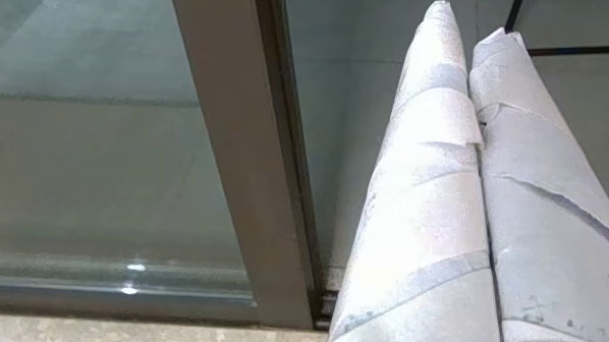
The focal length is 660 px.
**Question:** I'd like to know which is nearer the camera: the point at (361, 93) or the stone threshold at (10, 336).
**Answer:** The stone threshold at (10, 336)

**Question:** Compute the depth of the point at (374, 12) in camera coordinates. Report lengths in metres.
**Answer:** 1.68 m

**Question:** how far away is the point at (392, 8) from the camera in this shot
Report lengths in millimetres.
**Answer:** 1688 mm

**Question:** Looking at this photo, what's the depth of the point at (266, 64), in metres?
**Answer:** 0.71 m

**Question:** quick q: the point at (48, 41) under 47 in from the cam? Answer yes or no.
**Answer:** Yes

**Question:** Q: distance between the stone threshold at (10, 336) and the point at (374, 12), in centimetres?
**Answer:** 106 cm

